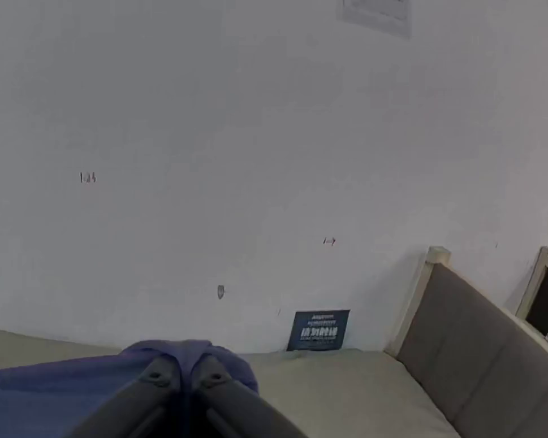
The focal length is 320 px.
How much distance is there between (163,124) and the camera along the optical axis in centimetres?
64.7

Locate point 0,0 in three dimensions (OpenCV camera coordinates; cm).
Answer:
(-59.6, -53.5, 43.9)

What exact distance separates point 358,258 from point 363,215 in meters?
0.123

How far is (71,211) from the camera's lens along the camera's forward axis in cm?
64.5

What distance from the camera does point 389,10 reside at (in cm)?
69.6

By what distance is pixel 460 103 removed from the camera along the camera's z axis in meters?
0.824

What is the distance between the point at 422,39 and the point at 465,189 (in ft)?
1.483

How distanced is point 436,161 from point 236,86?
0.591 m

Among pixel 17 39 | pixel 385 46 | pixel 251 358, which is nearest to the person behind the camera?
pixel 17 39

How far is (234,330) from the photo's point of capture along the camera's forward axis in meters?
0.855

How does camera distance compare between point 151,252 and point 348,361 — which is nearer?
point 151,252

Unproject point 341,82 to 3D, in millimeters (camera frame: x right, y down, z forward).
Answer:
(172, -317, 722)

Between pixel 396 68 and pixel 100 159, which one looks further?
pixel 396 68

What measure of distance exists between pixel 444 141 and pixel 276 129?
504 millimetres

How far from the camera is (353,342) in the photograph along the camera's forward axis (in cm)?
97.3

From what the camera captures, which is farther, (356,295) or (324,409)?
(356,295)

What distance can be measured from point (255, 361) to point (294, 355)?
0.122 m

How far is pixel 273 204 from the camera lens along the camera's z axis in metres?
0.769

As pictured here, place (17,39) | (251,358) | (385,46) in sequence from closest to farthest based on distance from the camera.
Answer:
(17,39) < (385,46) < (251,358)

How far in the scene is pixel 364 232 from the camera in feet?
2.817

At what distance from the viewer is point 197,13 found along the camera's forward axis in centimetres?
59.2

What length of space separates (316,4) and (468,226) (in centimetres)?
79.5

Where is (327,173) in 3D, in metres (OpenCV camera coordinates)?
(0.133, -0.108, 0.781)
